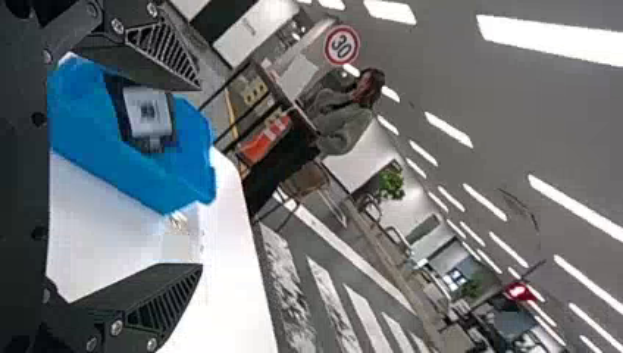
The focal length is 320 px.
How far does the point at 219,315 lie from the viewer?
0.418 metres

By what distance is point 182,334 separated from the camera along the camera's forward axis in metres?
0.347

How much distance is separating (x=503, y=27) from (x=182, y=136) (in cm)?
288.9

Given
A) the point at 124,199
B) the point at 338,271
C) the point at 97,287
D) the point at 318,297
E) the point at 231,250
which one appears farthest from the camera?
the point at 338,271

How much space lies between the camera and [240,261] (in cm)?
56.3

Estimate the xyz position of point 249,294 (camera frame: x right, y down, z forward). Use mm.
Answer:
(-106, 190, 506)

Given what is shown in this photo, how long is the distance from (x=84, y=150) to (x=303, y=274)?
2699mm

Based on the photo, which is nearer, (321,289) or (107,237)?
(107,237)

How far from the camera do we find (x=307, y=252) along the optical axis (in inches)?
136.12

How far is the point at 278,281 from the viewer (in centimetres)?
240.2

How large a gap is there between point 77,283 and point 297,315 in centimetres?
218.6

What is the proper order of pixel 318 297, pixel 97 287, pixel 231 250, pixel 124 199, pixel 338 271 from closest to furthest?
pixel 97 287, pixel 124 199, pixel 231 250, pixel 318 297, pixel 338 271

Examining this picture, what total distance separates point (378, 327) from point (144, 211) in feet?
12.169

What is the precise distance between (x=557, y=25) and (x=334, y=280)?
2961 millimetres

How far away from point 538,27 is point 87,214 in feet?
9.611

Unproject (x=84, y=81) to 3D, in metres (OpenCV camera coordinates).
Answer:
(-0.361, -0.146, 0.493)

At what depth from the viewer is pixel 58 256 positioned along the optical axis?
0.293 m

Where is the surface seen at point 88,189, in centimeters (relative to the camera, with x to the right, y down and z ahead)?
(-27.5, 1.7, 38.3)

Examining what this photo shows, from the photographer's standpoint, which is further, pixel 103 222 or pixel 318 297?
pixel 318 297

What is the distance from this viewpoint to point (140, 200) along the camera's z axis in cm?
44.2

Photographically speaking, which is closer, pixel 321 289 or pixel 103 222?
pixel 103 222

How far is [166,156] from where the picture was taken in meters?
0.585

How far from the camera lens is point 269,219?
10.501ft
